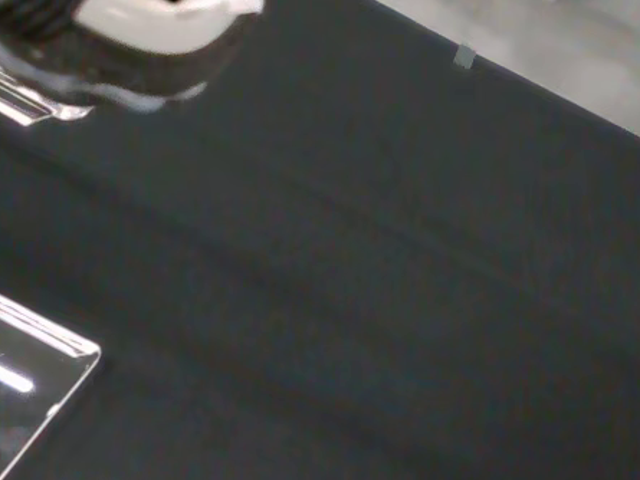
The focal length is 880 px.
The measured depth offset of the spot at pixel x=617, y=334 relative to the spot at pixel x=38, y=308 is 15.3 centimeters.
